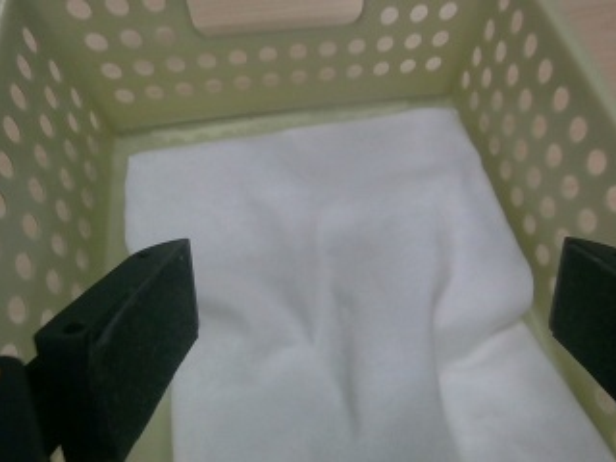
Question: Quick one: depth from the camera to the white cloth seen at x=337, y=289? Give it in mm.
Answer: Approx. 168 millimeters

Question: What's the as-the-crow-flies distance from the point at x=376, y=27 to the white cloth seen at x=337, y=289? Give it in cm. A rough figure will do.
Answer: Approx. 13 centimeters

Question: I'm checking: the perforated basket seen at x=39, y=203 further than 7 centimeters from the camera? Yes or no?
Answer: Yes

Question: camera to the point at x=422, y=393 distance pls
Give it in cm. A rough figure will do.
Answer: Approx. 14 centimeters

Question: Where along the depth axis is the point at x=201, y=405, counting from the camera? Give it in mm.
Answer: Approx. 155 millimeters

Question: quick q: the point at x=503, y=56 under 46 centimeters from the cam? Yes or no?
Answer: Yes

